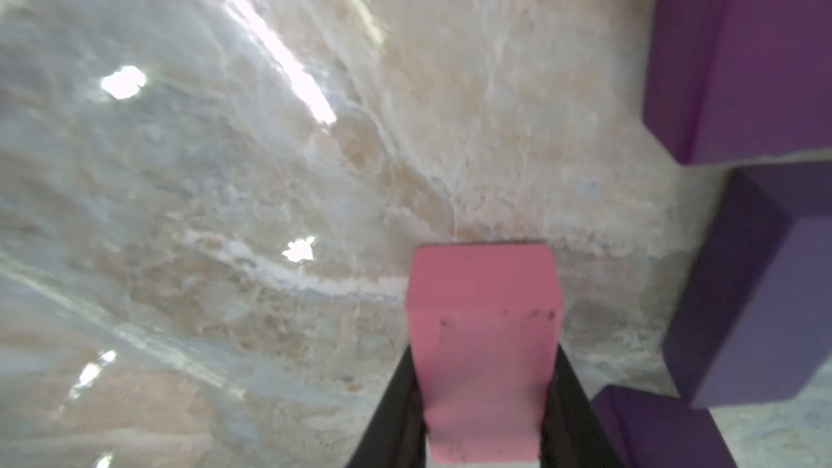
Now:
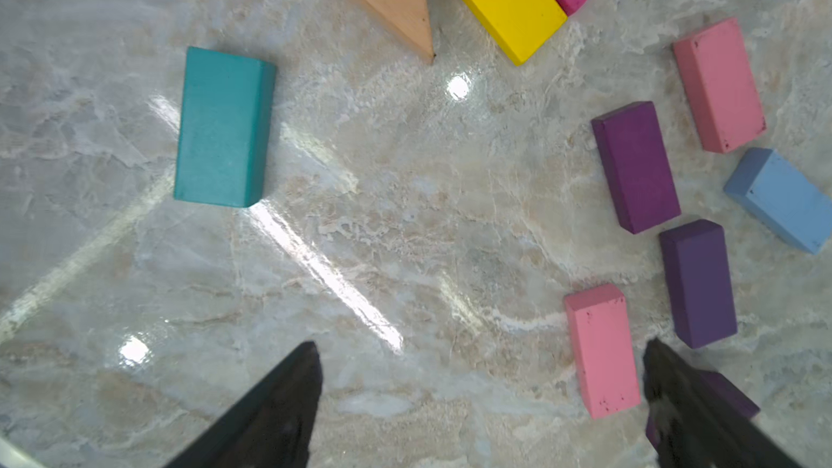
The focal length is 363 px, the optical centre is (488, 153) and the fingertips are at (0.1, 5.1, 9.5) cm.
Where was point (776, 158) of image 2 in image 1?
out of view
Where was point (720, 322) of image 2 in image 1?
[782, 371]
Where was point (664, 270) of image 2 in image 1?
[700, 248]
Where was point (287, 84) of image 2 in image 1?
out of view
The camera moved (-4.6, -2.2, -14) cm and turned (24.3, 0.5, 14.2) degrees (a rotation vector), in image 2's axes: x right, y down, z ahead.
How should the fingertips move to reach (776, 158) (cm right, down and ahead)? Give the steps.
In image 1: out of view, so can't triangulate
Depth ≈ 20.0 cm
Right of the camera = (x − centre x) × depth ÷ focal length = (776 − 488) × 20.0 ÷ 363 = 15.9 cm
Down from the camera = (y − centre y) × depth ÷ focal length = (158 − 153) × 20.0 ÷ 363 = 0.3 cm
Offset = (right, down, depth) − fingertips = (15.9, 0.3, 20.0) − (0.1, 5.1, 9.5) = (15.8, -4.8, 10.5) cm
If I closed now, would that point be between the fingertips? no
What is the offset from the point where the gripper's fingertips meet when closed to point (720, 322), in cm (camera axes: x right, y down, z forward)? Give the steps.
In image 1: (782, 371)
Lens distortion: small
With the camera's turn undone = (782, 371) rotated by (-24.3, -0.5, -14.2) degrees = (981, 531)
Shift in x = 981 − 720 = 261 px
Pixels from centre = 981 − 488 = 493 px
Depth = (focal length × move right − pixels from centre × move ahead) ÷ shift = (363 × (-4.6) − 493 × (-14)) ÷ 261 = (-1669.8 − (-6902)) ÷ 261 = 5232.2 ÷ 261 = 20.0 cm
Right of the camera ≈ 12.9 cm
Down from the camera ≈ 8.7 cm
Offset = (right, down, depth) − fingertips = (12.9, 8.7, 20.0) − (0.1, 5.1, 9.5) = (12.8, 3.6, 10.5) cm
If I closed now, would that point be between the fingertips? no
